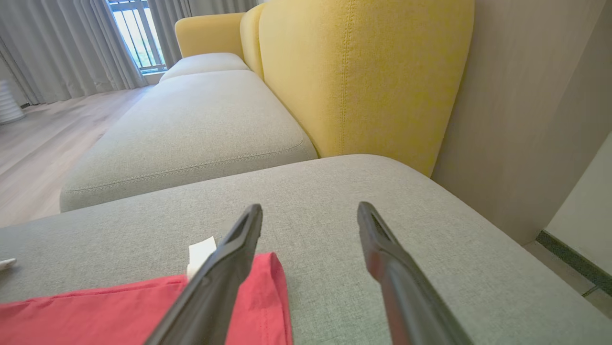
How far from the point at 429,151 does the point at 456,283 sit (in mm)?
454

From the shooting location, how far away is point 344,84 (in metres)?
0.454

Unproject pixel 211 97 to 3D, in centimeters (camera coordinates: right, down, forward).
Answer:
(-32.3, -32.3, 79.7)

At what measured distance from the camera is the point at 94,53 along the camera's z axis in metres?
2.637

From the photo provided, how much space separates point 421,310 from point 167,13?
371.7 centimetres

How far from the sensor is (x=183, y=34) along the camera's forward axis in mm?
2154

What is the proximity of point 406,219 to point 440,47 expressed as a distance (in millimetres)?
379

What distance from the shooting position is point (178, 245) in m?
0.241

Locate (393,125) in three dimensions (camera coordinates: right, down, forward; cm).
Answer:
(18.9, -14.4, 50.9)

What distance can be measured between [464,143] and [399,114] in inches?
7.35

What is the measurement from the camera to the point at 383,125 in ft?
1.650

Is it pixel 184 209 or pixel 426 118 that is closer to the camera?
pixel 184 209

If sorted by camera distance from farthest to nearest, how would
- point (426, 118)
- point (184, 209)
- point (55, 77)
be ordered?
point (55, 77) > point (426, 118) > point (184, 209)

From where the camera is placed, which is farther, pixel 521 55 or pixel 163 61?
pixel 163 61

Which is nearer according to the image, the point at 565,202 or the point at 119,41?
the point at 565,202

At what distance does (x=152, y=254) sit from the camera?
232mm

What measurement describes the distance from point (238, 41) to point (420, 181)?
98.83 inches

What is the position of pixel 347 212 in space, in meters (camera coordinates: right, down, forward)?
(0.048, 0.024, 0.278)

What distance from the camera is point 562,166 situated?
0.473 metres

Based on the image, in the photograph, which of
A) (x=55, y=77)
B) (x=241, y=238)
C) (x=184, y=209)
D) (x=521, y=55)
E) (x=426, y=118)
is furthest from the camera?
(x=55, y=77)

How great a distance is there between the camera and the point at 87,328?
17.0 centimetres

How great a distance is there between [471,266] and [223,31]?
2.685 metres

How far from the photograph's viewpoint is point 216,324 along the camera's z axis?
6.2 centimetres
